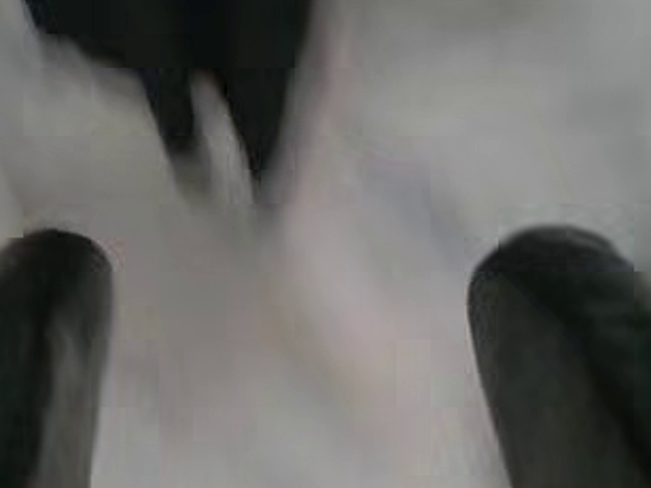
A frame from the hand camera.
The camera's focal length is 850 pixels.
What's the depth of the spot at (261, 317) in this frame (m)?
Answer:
That's 0.766 meters.
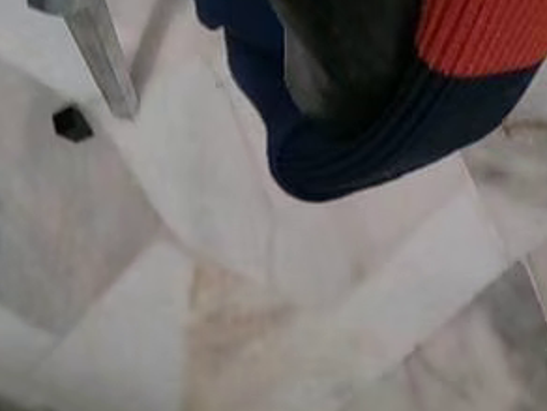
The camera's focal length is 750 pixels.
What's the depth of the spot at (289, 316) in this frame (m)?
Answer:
That's 0.820 meters.
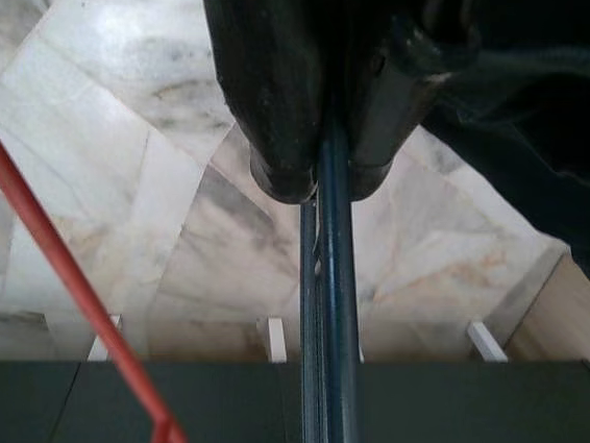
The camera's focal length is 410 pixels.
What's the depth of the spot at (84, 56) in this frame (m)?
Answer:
That's 0.695 meters.
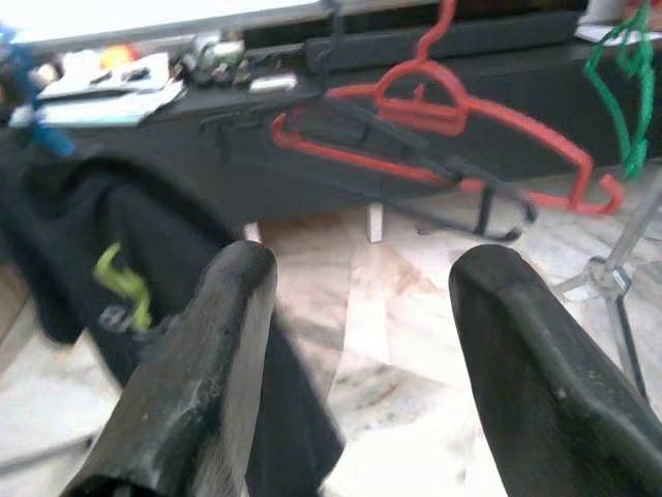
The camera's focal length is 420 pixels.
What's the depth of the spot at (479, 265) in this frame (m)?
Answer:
That's 0.089 meters.
